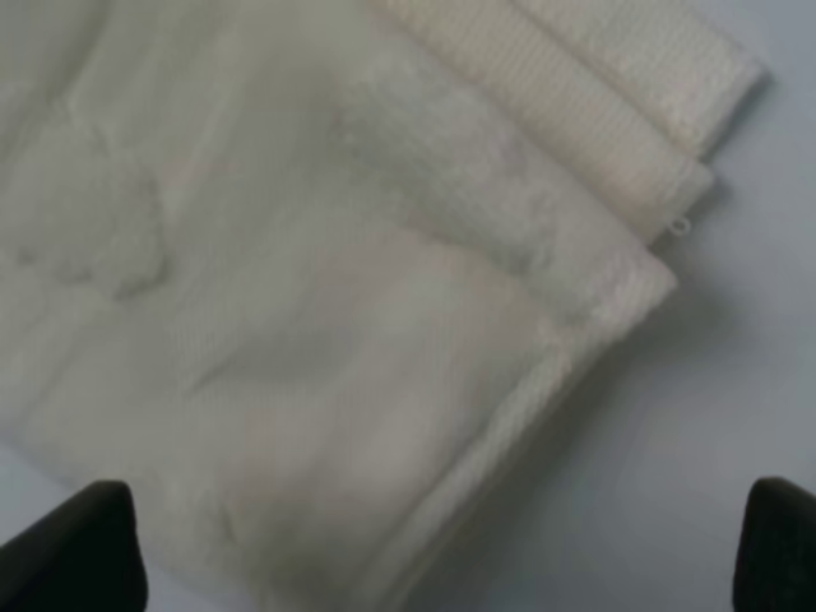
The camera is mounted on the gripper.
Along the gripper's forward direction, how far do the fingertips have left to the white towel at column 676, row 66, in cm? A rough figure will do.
2
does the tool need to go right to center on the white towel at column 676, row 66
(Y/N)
Y.
